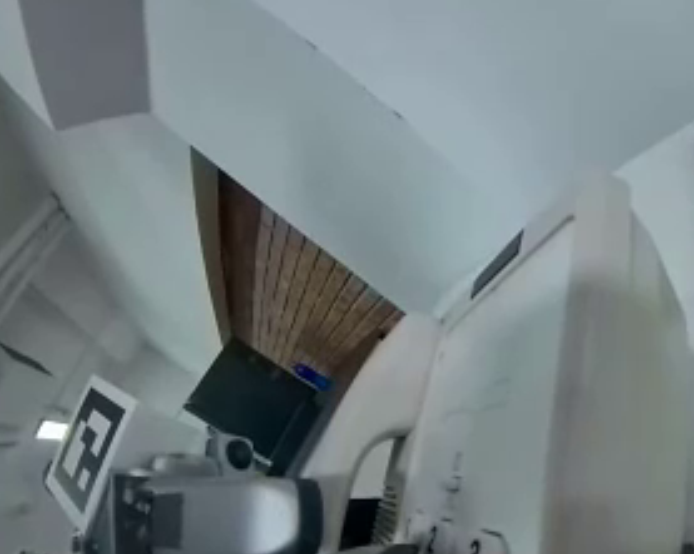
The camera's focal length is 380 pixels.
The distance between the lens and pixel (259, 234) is 144.2 centimeters.
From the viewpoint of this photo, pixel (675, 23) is 21.4 centimeters away.
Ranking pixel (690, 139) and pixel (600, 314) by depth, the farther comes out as pixel (690, 139).
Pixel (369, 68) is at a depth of 45.8 centimeters.
